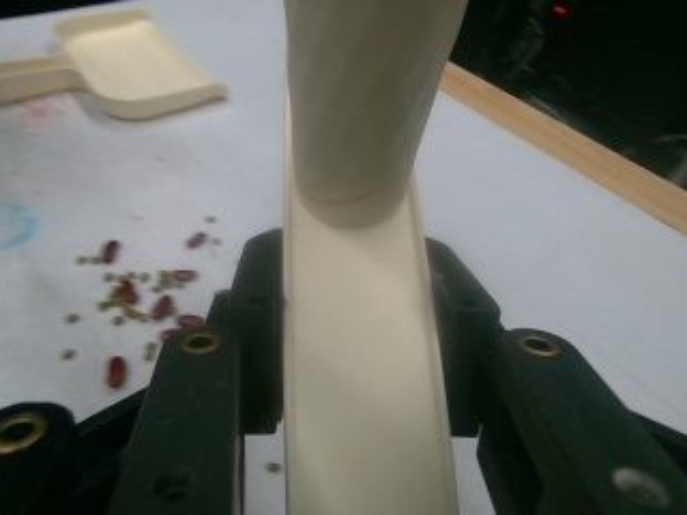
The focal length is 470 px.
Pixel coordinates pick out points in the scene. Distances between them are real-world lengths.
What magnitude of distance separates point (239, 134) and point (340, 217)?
0.970ft

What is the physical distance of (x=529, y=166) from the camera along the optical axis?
1.280 feet

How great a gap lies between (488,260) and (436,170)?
3.72 inches

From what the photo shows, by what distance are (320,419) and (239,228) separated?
0.234 metres

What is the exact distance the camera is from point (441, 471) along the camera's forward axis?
71mm

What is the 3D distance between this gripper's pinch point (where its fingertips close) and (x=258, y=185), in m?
0.228

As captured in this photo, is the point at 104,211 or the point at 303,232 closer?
the point at 303,232

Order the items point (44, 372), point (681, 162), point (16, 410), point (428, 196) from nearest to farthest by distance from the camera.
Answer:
point (16, 410) → point (44, 372) → point (428, 196) → point (681, 162)

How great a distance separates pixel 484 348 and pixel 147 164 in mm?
307

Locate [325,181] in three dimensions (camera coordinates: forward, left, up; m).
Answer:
(0.093, 0.004, 0.015)

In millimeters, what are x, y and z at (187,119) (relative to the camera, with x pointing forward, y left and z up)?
(368, 126, 112)

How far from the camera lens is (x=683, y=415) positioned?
0.255 m

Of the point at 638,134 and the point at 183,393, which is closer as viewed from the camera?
the point at 183,393

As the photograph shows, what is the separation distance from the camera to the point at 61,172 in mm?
305

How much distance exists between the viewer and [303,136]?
0.088 metres

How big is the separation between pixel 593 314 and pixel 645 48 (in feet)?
5.272

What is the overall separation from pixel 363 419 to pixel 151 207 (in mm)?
263

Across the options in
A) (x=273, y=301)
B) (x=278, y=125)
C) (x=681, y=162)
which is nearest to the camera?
(x=273, y=301)

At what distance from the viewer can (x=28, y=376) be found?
20.9 centimetres

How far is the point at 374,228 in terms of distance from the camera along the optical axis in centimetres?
9.6

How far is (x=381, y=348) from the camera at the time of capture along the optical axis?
81 mm

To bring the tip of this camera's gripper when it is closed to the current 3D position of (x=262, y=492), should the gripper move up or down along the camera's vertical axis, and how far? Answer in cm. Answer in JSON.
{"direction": "down", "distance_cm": 9.3}

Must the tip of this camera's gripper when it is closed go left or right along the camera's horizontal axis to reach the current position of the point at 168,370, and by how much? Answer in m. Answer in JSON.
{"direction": "left", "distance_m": 0.024}

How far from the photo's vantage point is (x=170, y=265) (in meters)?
0.267

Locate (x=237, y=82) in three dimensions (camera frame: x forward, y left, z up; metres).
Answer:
(0.419, 0.097, 0.160)

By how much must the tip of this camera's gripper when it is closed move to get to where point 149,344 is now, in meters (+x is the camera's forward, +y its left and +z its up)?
(0.118, 0.099, -0.038)
